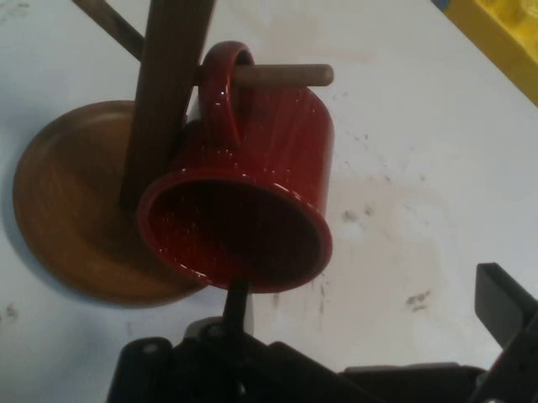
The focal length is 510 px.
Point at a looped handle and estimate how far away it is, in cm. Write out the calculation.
Position in the image: (224, 54)
Edges: (214, 144), (231, 41)
Size in pixels = √((231 − 214)² + (144 − 41)²) = 104 px
Actual size ≈ 4.9 cm
Distance from the camera = focal length × actual size ÷ size in pixels = 510 × 4.9 ÷ 104 = 24.0 cm
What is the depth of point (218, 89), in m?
0.220
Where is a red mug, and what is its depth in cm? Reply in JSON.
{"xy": [236, 210], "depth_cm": 31.0}
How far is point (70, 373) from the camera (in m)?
0.274
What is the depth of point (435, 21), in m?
0.575
